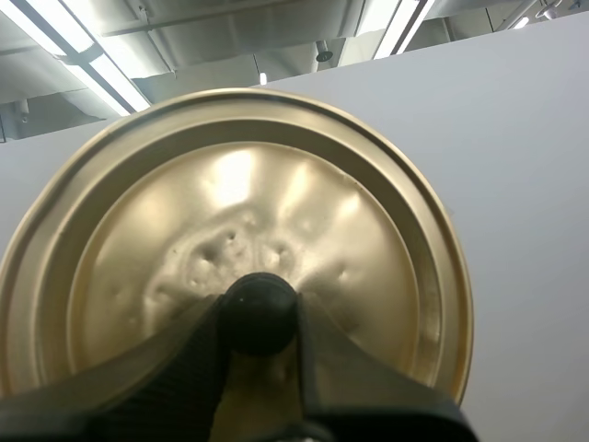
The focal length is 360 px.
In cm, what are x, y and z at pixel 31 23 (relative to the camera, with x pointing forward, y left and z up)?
(171.3, 129.8, 94.8)

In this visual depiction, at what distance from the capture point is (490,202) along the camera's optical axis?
1.342ft

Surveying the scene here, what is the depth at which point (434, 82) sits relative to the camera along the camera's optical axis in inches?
16.09

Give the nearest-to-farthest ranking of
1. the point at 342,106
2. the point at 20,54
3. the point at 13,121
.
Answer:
1. the point at 342,106
2. the point at 20,54
3. the point at 13,121

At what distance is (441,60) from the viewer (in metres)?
0.411

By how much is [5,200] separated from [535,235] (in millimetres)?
593

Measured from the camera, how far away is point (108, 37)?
219.6cm

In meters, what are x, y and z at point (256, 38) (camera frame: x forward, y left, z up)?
(2.442, 0.307, 1.248)

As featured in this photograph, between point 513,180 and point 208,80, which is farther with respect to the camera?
point 208,80

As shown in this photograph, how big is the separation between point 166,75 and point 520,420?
2952 mm

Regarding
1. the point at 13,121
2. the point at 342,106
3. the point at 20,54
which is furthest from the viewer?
the point at 13,121

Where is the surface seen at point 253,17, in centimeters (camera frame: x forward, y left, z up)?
(220.6, 29.5, 126.2)

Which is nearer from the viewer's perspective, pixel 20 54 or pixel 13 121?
pixel 20 54

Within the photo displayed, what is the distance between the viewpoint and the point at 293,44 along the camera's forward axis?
258.6cm

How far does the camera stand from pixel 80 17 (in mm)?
1980

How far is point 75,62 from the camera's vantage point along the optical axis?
2.032 m

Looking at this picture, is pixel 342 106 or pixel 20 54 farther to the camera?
pixel 20 54

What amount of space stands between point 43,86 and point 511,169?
292.7 centimetres

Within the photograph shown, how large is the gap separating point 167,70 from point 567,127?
2.847 metres

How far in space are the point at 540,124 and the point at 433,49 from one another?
154mm

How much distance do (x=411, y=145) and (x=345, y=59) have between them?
8.428 ft

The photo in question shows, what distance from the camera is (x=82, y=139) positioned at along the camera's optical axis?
0.389 meters

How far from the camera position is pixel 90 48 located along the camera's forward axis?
6.741 ft
